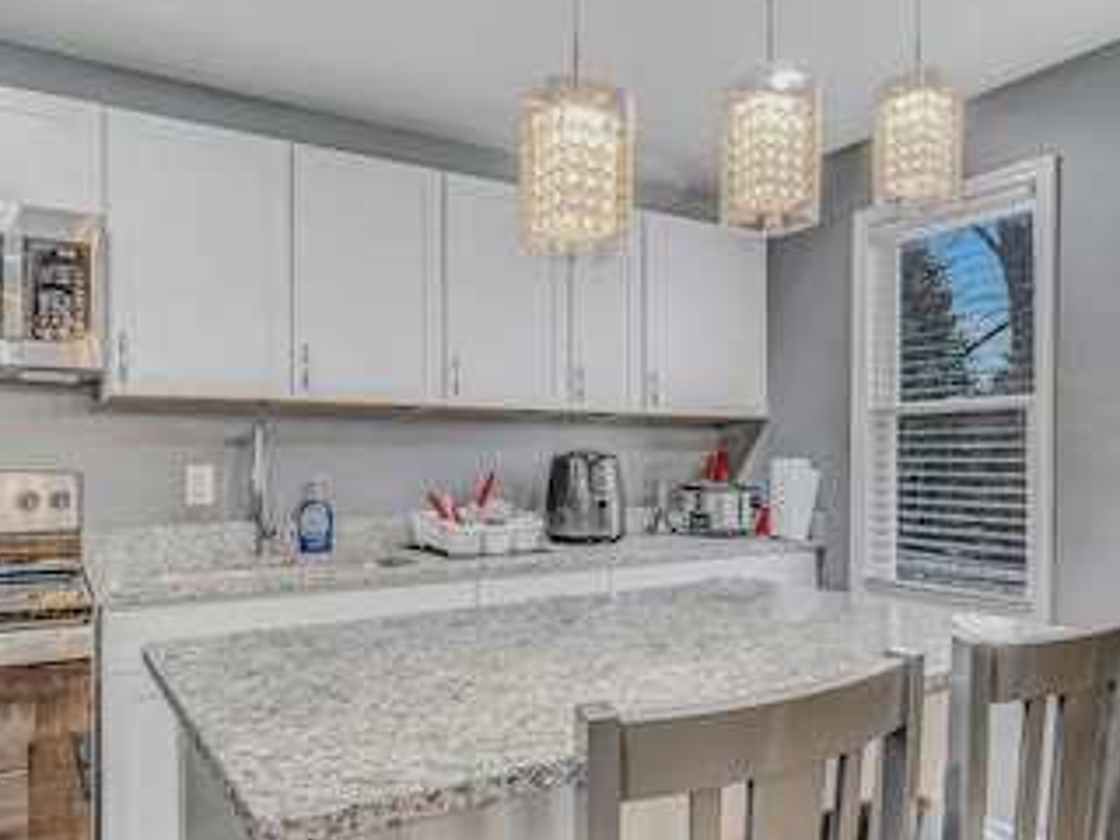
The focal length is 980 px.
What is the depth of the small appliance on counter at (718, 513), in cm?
394.1
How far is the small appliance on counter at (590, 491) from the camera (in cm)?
361.7
